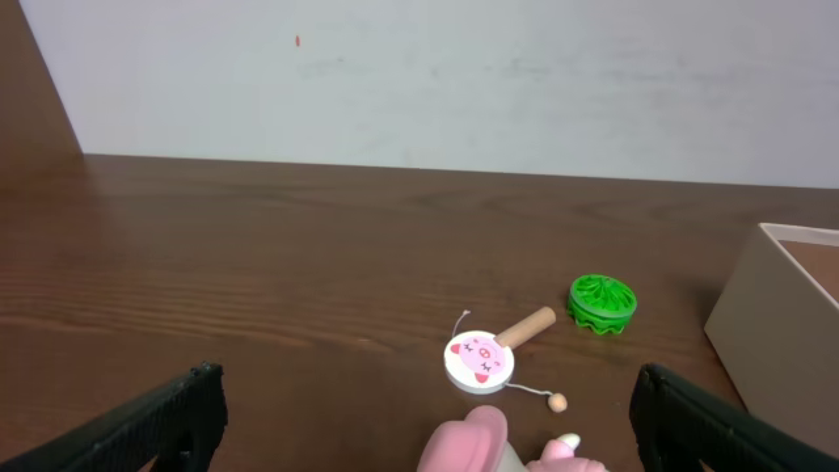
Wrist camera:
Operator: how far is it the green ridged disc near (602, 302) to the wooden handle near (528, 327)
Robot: 65 mm
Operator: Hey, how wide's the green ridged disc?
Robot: 50 mm
